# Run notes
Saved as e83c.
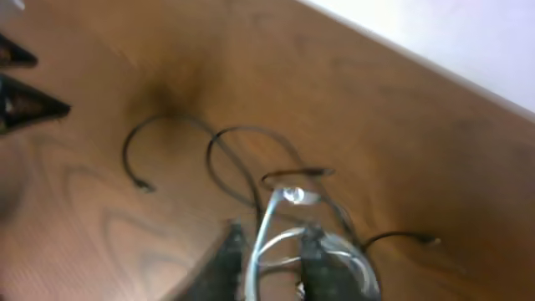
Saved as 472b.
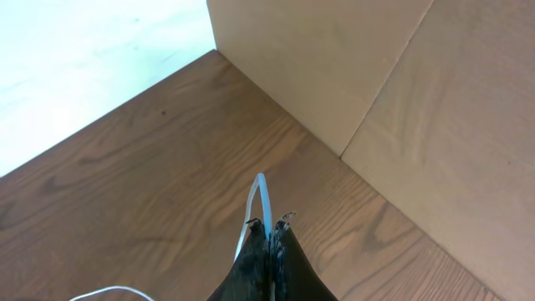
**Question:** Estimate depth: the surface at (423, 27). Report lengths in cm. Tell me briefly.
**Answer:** Around 27.0 cm.

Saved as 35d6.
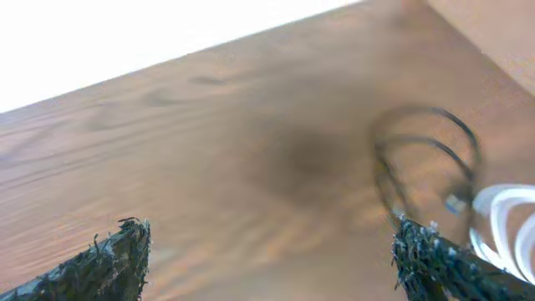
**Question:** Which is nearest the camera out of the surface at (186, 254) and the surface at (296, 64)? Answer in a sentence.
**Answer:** The surface at (186, 254) is nearer the lens.

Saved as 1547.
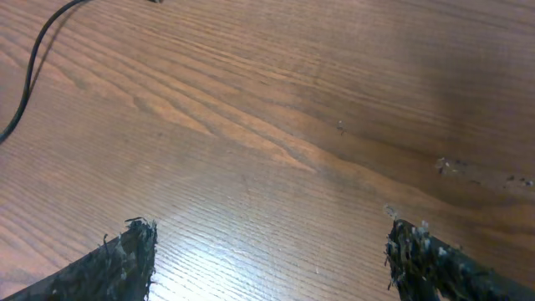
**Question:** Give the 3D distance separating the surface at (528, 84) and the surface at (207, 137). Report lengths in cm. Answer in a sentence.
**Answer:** That's roughly 30.2 cm.

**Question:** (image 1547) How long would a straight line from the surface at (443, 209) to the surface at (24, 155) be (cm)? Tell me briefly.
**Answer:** Estimated: 43.1 cm.

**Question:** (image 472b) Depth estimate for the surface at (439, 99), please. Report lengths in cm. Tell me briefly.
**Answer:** 30.5 cm, roughly.

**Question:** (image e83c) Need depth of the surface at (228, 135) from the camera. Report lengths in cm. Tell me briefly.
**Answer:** Roughly 46.3 cm from the viewpoint.

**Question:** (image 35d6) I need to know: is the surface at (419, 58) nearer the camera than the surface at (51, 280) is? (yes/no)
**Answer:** no

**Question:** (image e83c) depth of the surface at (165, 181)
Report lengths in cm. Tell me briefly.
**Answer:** Around 43.4 cm.

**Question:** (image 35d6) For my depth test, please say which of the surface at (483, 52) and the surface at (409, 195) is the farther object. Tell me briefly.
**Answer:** The surface at (483, 52), I'd say.

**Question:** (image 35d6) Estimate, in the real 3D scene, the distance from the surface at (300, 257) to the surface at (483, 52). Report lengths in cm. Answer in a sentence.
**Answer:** That's roughly 36.9 cm.

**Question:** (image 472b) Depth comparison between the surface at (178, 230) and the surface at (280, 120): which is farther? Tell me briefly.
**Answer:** Probably the surface at (280, 120).

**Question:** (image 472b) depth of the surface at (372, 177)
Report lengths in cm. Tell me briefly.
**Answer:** 51.0 cm.

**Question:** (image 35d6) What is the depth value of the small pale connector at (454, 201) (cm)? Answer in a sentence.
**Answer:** Its depth is about 27.9 cm.

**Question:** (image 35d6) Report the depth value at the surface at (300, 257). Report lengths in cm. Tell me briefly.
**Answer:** Approximately 27.2 cm.

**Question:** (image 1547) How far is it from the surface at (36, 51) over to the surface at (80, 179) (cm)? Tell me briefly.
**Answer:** Around 17.9 cm.

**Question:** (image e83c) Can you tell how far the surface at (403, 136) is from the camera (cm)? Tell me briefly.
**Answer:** 45.0 cm.

